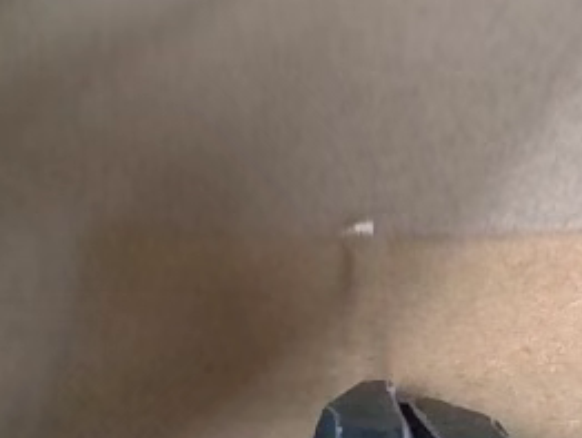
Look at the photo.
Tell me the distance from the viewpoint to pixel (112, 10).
15.2 cm.
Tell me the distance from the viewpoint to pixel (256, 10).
14.9 cm.
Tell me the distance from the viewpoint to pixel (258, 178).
12.9 cm.
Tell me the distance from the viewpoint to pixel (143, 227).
12.6 cm.
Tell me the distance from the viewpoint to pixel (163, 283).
12.0 cm.
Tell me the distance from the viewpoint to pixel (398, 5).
14.5 cm.
